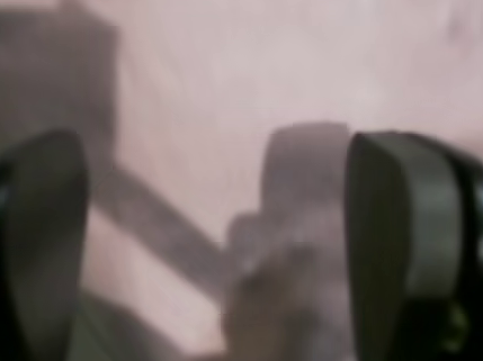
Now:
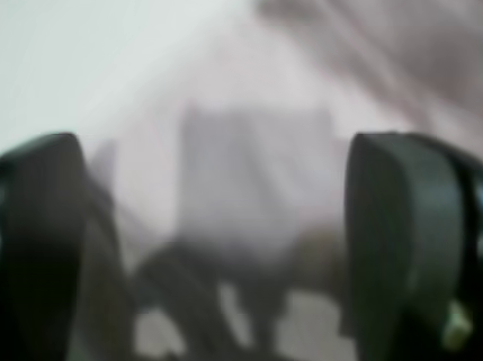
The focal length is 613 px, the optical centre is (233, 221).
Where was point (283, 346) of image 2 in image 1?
out of view
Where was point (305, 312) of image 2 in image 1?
out of view
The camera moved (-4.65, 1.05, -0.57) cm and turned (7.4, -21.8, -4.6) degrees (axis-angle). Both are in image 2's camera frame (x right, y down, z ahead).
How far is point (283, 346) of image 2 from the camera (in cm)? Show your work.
In image 1: out of view, so can't triangulate
Depth by eye ≈ 18.6 cm
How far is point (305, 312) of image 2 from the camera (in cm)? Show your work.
In image 1: out of view, so can't triangulate
Depth by eye ≈ 18.4 cm
